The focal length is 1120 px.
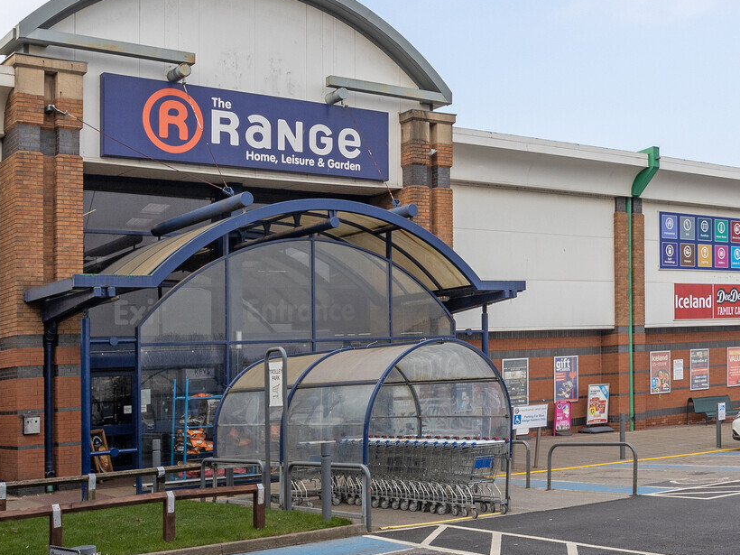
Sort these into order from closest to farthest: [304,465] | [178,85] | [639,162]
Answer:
[304,465] < [178,85] < [639,162]

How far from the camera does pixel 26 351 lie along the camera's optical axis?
813 inches

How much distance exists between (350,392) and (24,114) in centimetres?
790

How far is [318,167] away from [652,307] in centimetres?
1240

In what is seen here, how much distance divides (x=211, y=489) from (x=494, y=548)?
4.66 meters

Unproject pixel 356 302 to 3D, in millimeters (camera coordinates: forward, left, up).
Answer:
(23939, 225, -521)

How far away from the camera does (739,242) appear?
33.7 m

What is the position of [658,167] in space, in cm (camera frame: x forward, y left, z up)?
(3062, -810, 309)

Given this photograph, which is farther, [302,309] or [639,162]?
[639,162]

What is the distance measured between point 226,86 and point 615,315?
13358mm

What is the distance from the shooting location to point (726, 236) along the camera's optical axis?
33.4 m

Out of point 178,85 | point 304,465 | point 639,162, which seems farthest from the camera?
point 639,162

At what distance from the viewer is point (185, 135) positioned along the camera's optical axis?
2229 cm

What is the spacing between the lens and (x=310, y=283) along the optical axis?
23.1 meters

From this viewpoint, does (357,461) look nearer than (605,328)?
Yes

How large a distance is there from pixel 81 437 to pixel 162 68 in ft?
23.2

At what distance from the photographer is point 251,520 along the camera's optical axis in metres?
15.0

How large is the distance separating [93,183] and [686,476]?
41.3 ft

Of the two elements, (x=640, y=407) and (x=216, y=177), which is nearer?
(x=216, y=177)

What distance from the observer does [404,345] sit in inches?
689

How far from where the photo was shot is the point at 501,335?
28.6 meters

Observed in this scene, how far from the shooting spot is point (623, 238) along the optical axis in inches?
1215

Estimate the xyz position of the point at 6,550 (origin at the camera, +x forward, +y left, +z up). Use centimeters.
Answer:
(1327, 391, -297)
